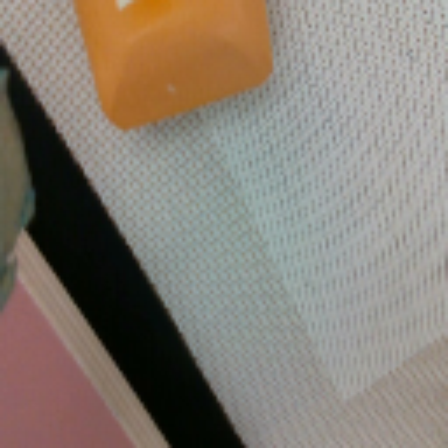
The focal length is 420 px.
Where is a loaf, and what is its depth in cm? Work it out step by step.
Location: (173, 54)
Endpoints: (92, 64), (271, 64)
Size in the image = 271 − 92 = 179 px
Physical size ≈ 5.0 cm
Depth = focal length × physical size / size in the image = 420 × 5.0 / 179 = 11.7 cm
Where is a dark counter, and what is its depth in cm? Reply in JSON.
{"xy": [106, 281], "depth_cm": 15.4}
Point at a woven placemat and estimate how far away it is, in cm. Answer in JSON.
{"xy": [334, 229], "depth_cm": 14.9}
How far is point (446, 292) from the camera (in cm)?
15.5
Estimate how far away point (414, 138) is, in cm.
14.0
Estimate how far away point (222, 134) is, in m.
0.140
